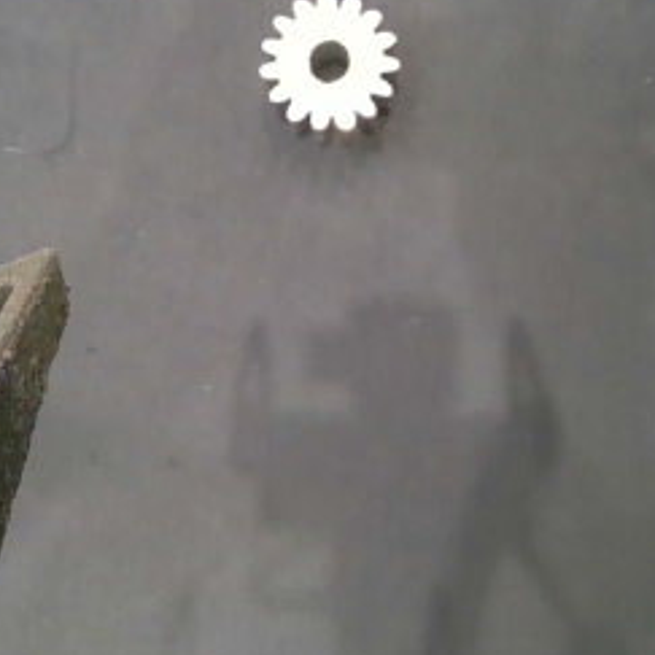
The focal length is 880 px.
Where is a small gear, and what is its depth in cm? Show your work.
Pixel: (330, 68)
Edges: (274, 57), (395, 70)
Apparent span = √((395 - 274)² + (70 - 57)²) = 122 px
True span ≈ 4.4 cm
Depth = focal length × true span / apparent span = 880 × 4.4 / 122 = 31.7 cm
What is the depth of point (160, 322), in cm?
35.9
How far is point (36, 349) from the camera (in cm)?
11.7
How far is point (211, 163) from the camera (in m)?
0.355
